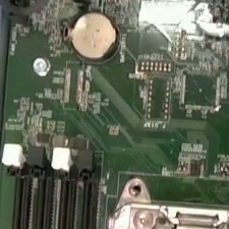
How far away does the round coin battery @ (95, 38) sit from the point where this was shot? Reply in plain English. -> Roughly 18.2 cm from the viewpoint.
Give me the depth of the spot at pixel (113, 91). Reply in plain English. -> Its depth is about 18.5 cm.
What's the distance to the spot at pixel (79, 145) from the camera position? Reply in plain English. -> About 18.5 cm from the camera.
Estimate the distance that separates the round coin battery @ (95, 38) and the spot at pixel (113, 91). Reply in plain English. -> It comes to 2.4 cm.
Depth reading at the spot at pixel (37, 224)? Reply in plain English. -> Roughly 18.3 cm.
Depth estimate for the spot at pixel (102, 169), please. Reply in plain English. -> The spot at pixel (102, 169) sits about 18.3 cm away.
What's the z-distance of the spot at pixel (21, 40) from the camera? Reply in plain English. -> Roughly 19.4 cm from the viewpoint.
